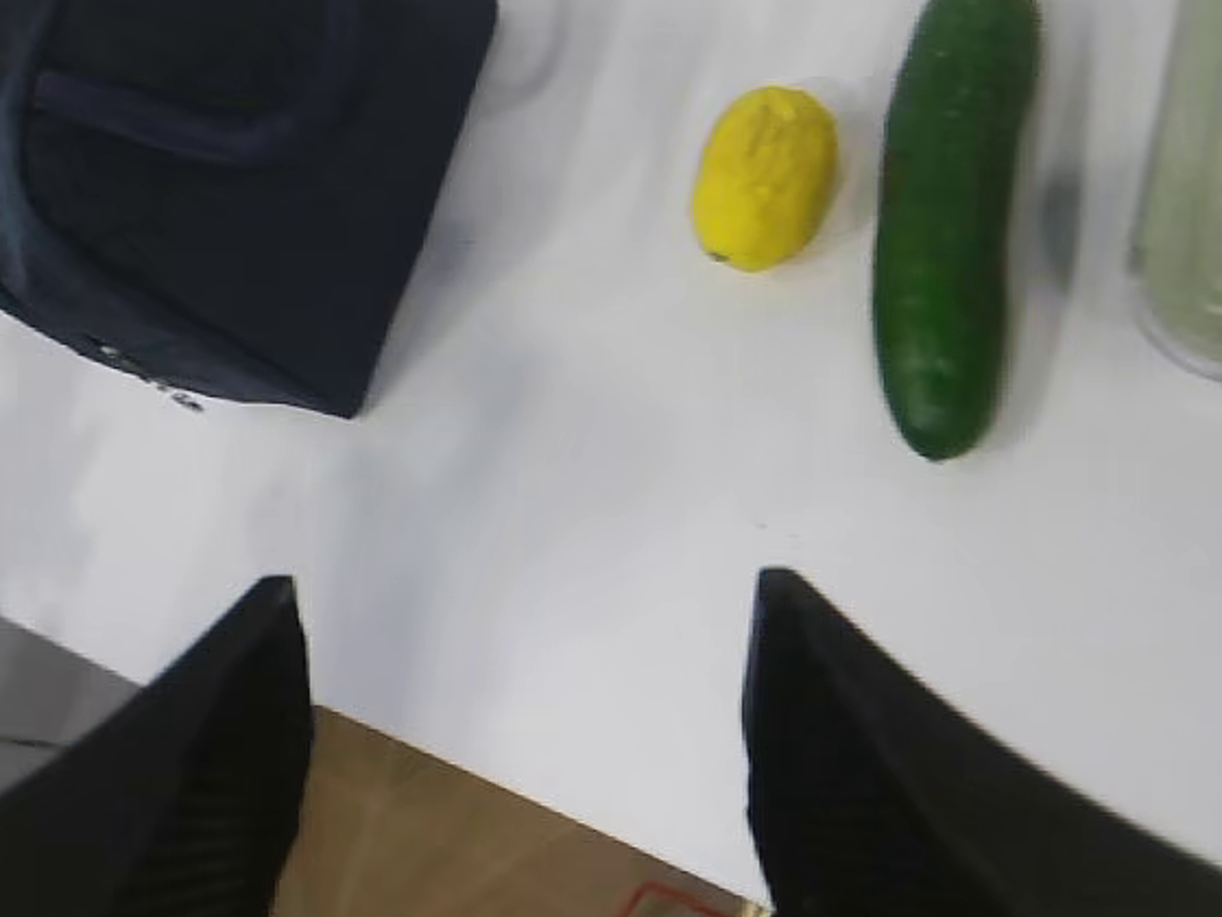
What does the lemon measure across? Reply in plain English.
I'd estimate 4.7 centimetres.
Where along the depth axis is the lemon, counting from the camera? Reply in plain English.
Close to 37.6 centimetres.
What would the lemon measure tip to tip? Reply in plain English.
Maybe 6.8 centimetres.
